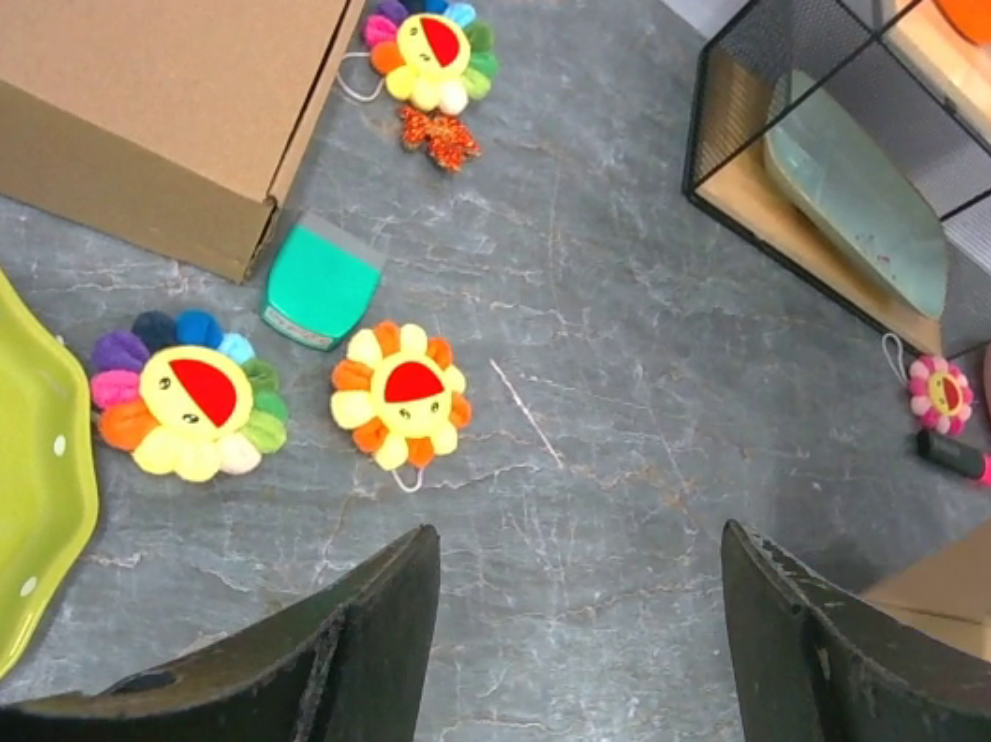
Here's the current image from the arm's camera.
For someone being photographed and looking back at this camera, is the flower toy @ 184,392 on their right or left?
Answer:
Right.
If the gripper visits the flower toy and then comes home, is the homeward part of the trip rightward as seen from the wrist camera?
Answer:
Yes.
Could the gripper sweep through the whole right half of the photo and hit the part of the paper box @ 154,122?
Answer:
No.
